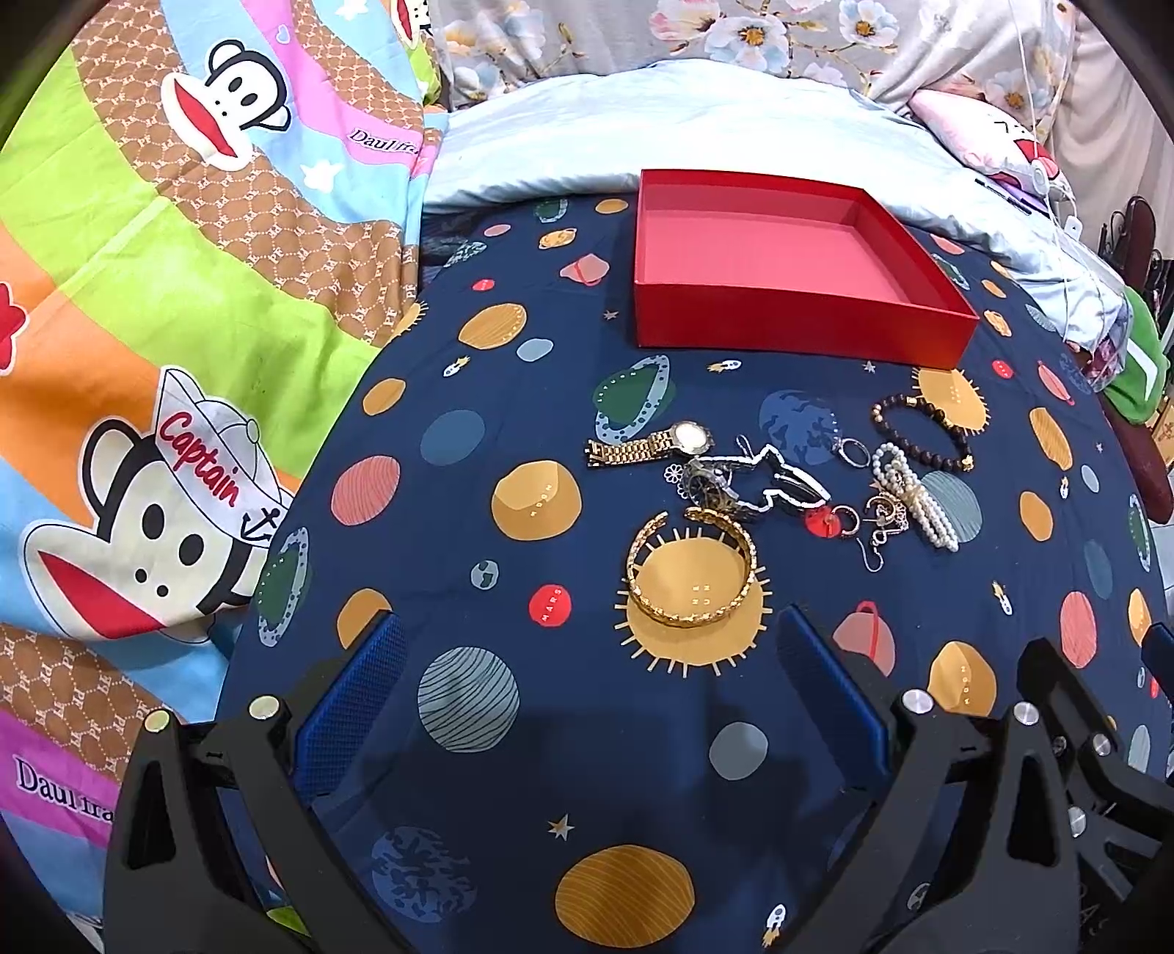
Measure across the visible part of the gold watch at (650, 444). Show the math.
Physical span ≈ 6.7 cm
Edges: (586, 454), (710, 435)
Span in the image = √((710 - 586)² + (454 - 435)²) = 125 px
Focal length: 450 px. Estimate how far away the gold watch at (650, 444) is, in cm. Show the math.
Depth = focal length × physical span / span in the image = 450 × 6.7 / 125 = 24.1 cm
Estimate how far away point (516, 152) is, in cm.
47.9
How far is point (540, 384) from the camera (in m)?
0.275
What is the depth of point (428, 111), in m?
0.625
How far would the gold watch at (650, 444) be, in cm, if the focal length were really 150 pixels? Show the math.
Depth = focal length × physical span / span in the image = 150 × 6.7 / 125 = 8.0 cm
